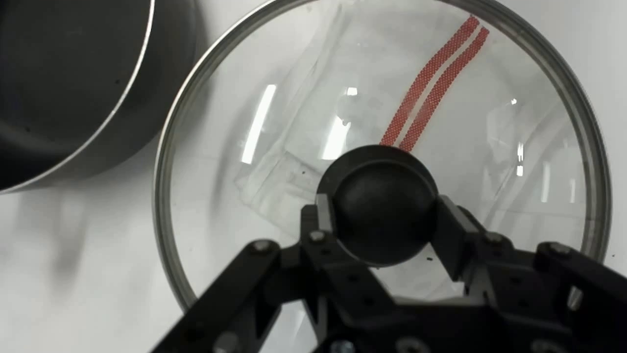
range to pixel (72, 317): 326 mm
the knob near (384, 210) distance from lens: 152 mm
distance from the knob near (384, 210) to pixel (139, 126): 178 mm
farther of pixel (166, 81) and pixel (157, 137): pixel (157, 137)
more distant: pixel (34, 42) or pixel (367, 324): pixel (34, 42)
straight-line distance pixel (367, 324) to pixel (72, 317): 350 mm
